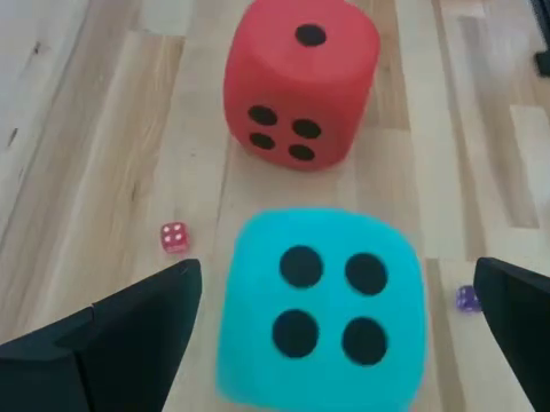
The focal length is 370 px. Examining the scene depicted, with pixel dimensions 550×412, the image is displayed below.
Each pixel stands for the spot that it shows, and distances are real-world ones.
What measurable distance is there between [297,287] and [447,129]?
8.04 inches

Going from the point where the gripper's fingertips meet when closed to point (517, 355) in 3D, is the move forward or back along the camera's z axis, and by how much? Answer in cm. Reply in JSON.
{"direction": "back", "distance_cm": 2.4}

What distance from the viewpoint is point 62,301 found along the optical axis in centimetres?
21.5

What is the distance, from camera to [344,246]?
14.7 cm

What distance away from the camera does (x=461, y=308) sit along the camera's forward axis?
0.216 m

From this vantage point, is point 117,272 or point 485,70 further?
point 485,70

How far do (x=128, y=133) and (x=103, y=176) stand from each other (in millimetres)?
36

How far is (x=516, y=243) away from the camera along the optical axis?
9.34 inches

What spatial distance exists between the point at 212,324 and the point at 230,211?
0.070 meters

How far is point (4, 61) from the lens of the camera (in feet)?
0.932

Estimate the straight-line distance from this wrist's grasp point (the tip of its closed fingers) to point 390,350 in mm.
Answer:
46

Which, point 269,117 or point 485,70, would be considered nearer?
point 269,117

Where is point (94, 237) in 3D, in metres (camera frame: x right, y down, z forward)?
(-0.107, 0.019, 0.231)

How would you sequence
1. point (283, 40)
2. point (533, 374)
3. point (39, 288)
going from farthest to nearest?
1. point (39, 288)
2. point (283, 40)
3. point (533, 374)

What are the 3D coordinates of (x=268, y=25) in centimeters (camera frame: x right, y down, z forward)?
(-0.3, -9.6, 20.0)

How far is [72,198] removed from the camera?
0.241 metres

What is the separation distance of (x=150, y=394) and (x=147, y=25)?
0.982ft

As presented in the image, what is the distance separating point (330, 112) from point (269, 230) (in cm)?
8.0

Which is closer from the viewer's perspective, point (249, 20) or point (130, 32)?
point (249, 20)

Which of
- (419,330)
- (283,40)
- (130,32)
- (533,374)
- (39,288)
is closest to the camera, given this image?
(533,374)

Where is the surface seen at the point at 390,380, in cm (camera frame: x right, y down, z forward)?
(4.2, 6.3, 12.9)

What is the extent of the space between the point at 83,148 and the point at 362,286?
8.22 inches

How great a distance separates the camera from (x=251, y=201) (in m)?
0.244

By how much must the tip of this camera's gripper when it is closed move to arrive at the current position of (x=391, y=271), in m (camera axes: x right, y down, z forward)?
(0.026, 0.006, 0.035)

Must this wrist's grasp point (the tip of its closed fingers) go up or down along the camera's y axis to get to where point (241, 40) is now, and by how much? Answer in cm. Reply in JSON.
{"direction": "up", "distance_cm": 10.8}

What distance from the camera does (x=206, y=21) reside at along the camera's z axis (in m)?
0.310

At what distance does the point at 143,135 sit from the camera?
0.262m
